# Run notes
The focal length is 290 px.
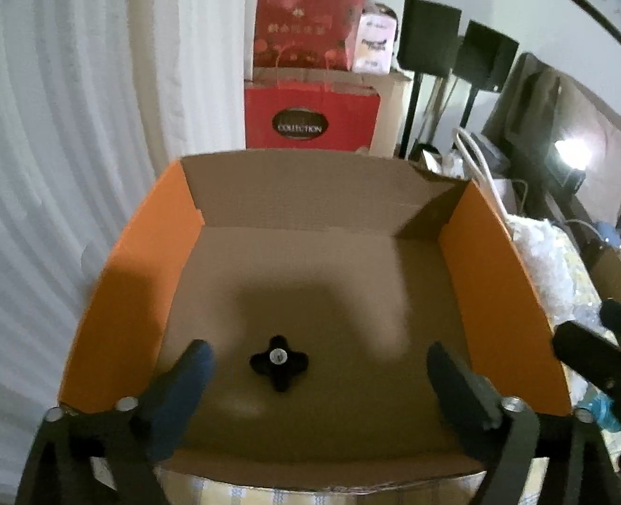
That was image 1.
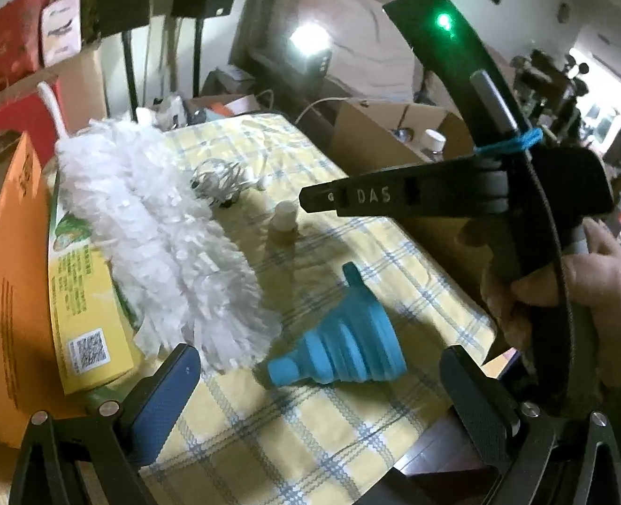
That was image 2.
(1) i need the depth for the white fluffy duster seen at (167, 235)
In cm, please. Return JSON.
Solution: {"result_cm": 14.9}
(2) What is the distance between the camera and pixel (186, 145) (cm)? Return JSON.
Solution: {"result_cm": 30.5}
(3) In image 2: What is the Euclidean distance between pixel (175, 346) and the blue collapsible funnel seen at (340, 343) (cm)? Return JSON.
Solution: {"result_cm": 9.1}
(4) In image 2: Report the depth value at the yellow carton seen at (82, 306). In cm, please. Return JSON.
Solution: {"result_cm": 11.0}
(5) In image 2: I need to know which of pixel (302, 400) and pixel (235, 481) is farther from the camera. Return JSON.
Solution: {"result": "pixel (302, 400)"}
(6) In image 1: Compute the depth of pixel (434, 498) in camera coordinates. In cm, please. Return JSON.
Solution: {"result_cm": 14.1}
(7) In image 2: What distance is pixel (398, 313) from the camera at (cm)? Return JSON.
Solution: {"result_cm": 21.2}
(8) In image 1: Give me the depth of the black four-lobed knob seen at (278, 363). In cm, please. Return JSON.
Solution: {"result_cm": 20.0}
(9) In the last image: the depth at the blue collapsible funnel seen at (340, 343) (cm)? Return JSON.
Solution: {"result_cm": 14.6}
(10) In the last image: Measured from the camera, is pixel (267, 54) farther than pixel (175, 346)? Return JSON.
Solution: {"result": true}
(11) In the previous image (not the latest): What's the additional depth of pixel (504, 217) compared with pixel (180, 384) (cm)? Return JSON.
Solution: {"result_cm": 16.9}
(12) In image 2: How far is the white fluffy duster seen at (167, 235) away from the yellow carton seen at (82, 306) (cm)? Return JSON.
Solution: {"result_cm": 6.2}
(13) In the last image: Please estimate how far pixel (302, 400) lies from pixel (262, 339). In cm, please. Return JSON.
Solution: {"result_cm": 4.4}
